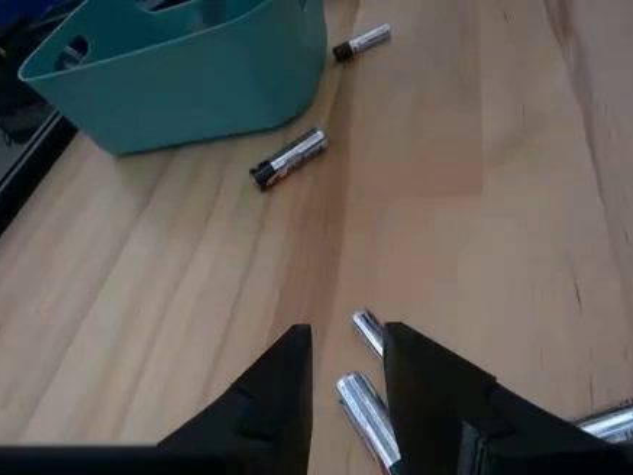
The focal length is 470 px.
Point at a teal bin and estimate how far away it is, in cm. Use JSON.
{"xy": [197, 71], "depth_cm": 27.4}
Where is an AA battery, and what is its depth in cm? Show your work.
Position in the image: (377, 35)
Opposite edges: (335, 56), (390, 30)
Span in the image = √((390 − 335)² + (56 − 30)²) = 61 px
True span ≈ 4.3 cm
Depth = focal length × true span / span in the image = 470 × 4.3 / 61 = 33.1 cm
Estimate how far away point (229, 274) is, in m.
0.24
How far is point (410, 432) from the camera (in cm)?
8.6
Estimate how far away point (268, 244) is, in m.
0.25
